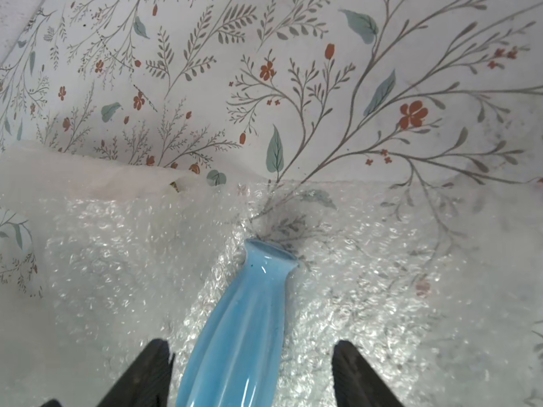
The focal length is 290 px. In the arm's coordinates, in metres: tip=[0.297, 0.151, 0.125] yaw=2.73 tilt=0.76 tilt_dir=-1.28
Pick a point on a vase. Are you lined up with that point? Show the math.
Vase: pixel (234, 357)
Spot straight below the gripper: (341, 291)
Gap right in the picture ≈ -0.047 m
Gap up in the picture ≈ -0.032 m
Picture right, in the arm's axes = (cos(yaw), sin(yaw)) = (cos(2.73), sin(2.73)) = (-0.916, 0.400)
Picture up, in the arm's axes = (-sin(yaw), cos(yaw)) = (-0.400, -0.916)
Move = gap right × picture right + gap up × picture up = -0.047 × (-0.916, 0.400) + (-0.032) × (-0.400, -0.916) = (0.056, 0.011) m
Goal = tip + move = (0.297, 0.151) + (0.056, 0.011) = (0.353, 0.162) m
Length of the move = √(0.056² + 0.011²) = 0.057 m
Lined up (within 0.02 m)? 0.057 ≥ 0.02, so no
